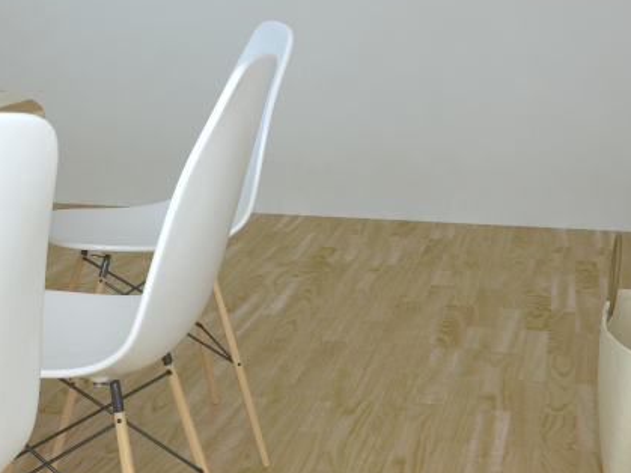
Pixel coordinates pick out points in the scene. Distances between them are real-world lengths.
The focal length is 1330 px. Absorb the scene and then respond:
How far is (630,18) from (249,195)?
2739mm

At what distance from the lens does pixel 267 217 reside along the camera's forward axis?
5.33 metres

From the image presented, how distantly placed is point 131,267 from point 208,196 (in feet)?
8.69

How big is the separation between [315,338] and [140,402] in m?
0.67

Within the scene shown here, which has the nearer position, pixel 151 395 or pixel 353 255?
pixel 151 395

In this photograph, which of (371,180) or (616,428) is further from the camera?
(371,180)

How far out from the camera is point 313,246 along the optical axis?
4.84 meters

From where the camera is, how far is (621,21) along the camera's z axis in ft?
16.4

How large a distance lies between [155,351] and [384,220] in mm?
3408

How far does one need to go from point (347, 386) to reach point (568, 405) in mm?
537

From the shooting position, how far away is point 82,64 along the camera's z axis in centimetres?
543

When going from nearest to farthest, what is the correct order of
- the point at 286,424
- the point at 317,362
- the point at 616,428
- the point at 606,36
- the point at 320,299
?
the point at 616,428
the point at 286,424
the point at 317,362
the point at 320,299
the point at 606,36

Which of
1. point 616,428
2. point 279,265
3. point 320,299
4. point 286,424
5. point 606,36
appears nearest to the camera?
point 616,428

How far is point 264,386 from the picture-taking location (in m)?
3.32

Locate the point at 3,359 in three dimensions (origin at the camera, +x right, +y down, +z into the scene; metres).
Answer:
(-0.31, 0.12, 1.36)

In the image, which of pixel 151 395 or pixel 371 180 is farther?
pixel 371 180

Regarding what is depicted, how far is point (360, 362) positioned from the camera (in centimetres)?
351

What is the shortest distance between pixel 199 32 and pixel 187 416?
10.8 feet

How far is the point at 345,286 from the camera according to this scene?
14.0 ft

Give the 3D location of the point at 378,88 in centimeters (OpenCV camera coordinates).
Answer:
(25, -58, 522)

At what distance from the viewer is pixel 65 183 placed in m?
5.55

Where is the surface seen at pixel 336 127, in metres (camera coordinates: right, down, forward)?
(0.08, -0.43, 5.29)

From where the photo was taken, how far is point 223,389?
3.29 m
